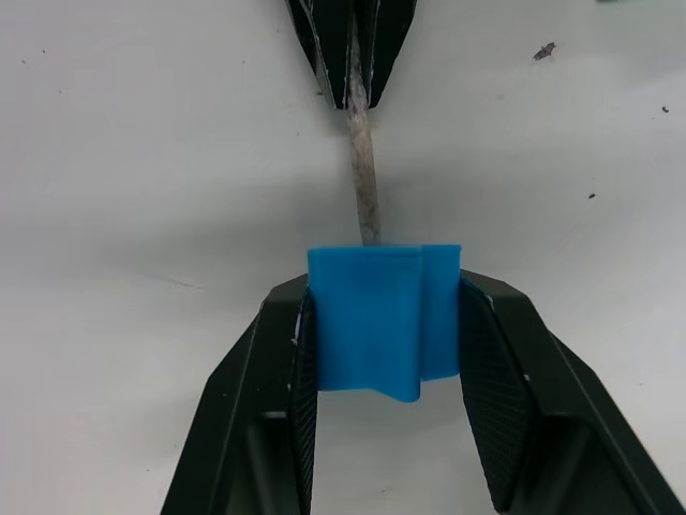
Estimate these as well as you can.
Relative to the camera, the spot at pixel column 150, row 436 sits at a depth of 97 millimeters.
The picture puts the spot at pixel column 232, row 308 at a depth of 101 millimeters.
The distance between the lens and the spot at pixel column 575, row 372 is 62 millimeters.
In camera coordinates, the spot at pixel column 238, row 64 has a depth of 102 millimeters.
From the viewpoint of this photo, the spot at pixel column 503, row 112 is 112 millimeters away.
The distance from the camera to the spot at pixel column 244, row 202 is 102 millimeters.
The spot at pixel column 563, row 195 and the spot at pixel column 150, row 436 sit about 122 millimeters from each other.
